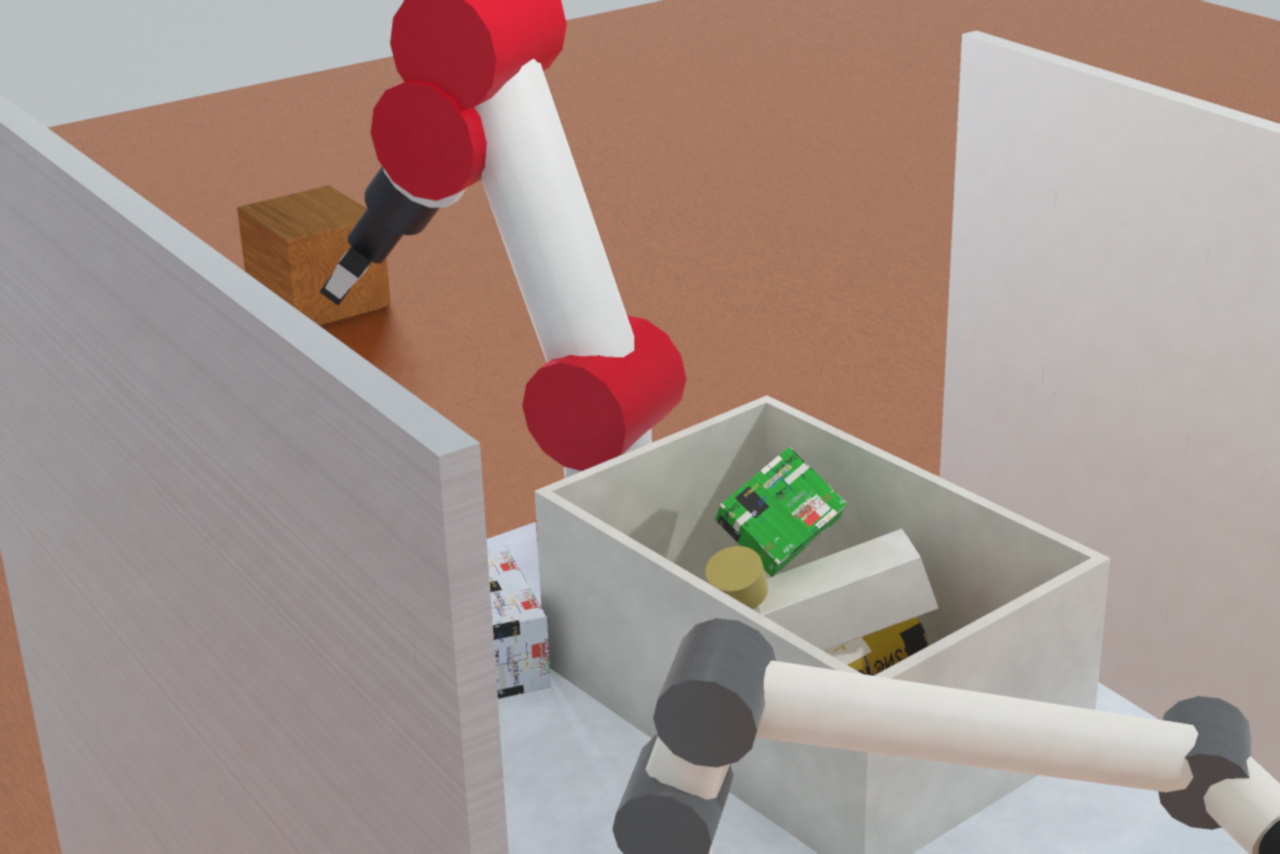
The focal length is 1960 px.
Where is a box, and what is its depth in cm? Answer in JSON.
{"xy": [780, 510], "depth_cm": 161.3}
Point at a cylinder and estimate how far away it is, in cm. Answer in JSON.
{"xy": [738, 575], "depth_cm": 155.3}
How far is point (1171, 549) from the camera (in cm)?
196.1
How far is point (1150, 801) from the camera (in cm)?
149.6
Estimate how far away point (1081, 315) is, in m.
1.974
